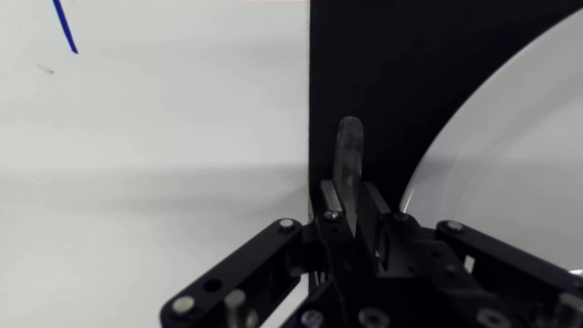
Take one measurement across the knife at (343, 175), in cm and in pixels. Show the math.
Physical size ~ 1.5 cm
Opposite edges: (332, 174), (361, 177)
Apparent size = sqrt((361 - 332)**2 + (177 - 174)**2) = 29 px
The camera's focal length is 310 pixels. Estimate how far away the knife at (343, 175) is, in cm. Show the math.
Depth = focal length * physical size / apparent size = 310 * 1.5 / 29 = 16.0 cm
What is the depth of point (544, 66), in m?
0.131
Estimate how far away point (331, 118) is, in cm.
15.1
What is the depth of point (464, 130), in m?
0.145
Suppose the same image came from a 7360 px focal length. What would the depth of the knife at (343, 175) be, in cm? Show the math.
Depth = focal length * physical size / apparent size = 7360 * 1.5 / 29 = 380.7 cm
